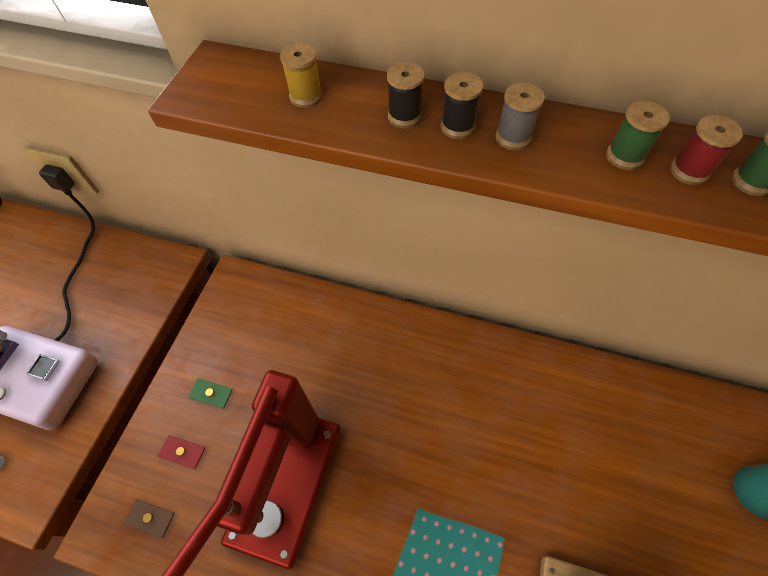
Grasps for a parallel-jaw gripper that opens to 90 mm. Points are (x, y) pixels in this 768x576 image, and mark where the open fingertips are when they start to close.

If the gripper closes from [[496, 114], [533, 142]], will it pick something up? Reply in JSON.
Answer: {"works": true}

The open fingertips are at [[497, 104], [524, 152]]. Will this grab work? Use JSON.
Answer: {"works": true}

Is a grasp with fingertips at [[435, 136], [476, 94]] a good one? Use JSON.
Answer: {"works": true}

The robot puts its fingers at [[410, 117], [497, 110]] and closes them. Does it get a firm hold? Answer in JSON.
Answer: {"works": false, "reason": "blocked"}

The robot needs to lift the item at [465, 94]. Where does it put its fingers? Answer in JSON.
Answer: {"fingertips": [[442, 87], [474, 148]]}

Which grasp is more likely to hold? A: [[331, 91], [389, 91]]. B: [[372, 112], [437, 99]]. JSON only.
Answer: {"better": "B", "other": "finger_hits_object"}

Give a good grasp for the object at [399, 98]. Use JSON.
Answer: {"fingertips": [[376, 105], [435, 105]]}

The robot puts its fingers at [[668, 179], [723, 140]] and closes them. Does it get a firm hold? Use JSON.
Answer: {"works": true}

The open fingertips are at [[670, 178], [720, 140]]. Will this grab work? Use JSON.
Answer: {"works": true}

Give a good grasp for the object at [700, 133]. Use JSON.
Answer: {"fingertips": [[666, 156], [728, 163]]}

